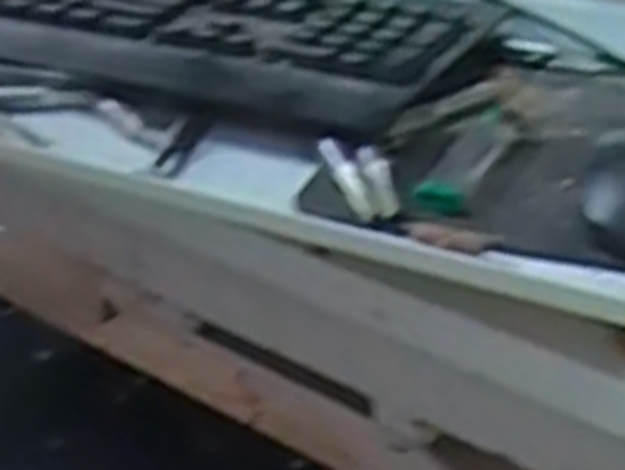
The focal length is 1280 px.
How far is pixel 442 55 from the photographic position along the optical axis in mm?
628

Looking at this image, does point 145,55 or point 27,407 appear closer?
point 145,55

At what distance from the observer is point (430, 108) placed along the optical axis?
613 millimetres

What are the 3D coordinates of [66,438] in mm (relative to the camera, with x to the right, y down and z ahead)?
(-149, 124, 773)

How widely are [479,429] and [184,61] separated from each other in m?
0.529

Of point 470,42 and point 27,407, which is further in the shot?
point 27,407

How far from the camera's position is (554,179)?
578 millimetres

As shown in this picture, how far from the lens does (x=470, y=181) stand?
56.2cm

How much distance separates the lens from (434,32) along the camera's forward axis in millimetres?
645

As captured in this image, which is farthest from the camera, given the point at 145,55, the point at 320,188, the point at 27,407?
the point at 27,407

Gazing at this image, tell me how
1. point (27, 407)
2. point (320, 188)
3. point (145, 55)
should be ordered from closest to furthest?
point (320, 188) < point (145, 55) < point (27, 407)

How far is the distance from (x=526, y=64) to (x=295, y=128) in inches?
5.57

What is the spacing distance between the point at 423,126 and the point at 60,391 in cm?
32.6

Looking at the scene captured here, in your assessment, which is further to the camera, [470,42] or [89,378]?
[89,378]

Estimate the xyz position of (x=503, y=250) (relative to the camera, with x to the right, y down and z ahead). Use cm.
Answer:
(7.6, 0.6, 52.4)

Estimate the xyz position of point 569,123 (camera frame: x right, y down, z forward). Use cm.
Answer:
(11.9, -5.2, 61.2)

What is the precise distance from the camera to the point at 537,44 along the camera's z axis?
67.9 cm

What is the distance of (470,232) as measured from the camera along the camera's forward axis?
1.736 feet

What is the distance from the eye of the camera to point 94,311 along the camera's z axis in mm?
1580

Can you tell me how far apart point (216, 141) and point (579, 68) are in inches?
7.57

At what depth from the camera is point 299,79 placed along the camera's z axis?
1.994 feet

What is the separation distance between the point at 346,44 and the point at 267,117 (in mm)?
61

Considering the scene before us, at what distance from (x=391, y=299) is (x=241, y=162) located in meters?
0.148
